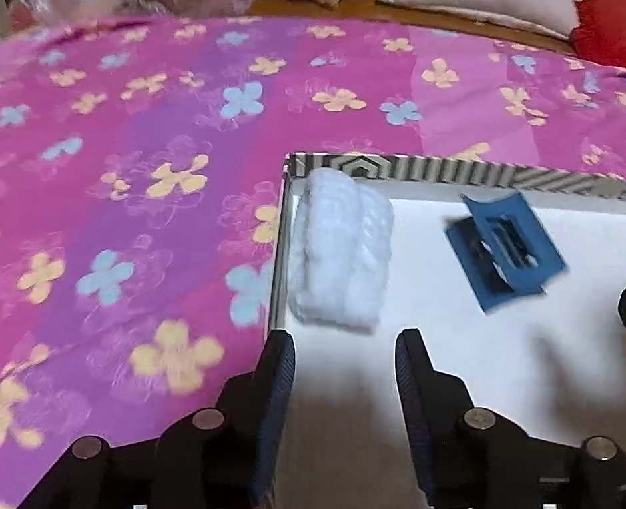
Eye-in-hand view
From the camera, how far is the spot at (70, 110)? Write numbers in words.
Thirty-four centimetres
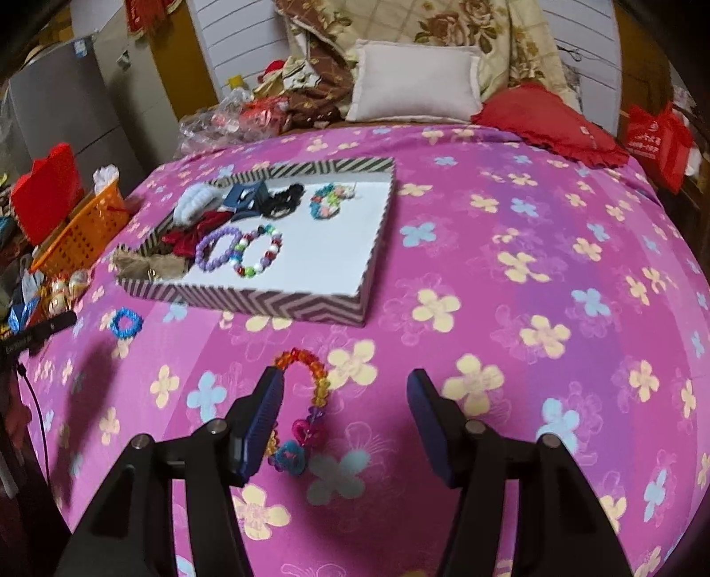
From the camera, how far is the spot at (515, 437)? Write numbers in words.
Thirteen centimetres
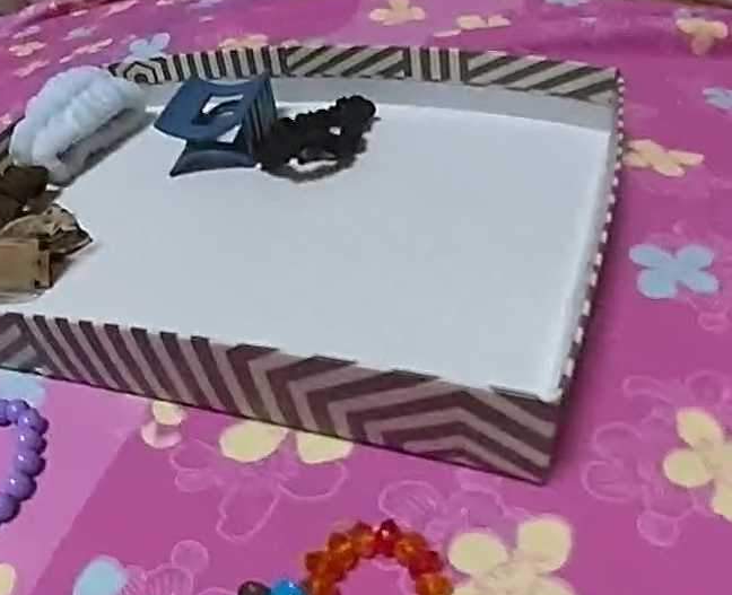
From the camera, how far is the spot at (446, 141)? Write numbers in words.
Thirty-four centimetres
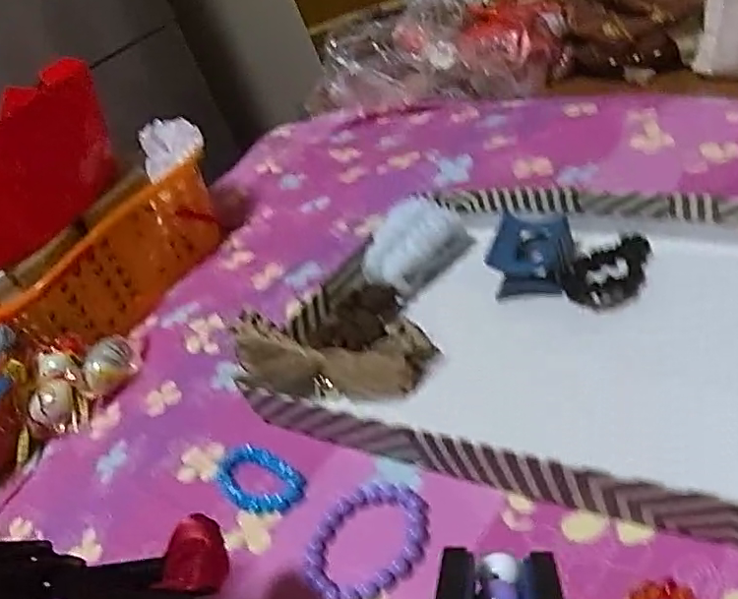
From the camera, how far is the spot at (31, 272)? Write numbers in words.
Fifty-eight centimetres
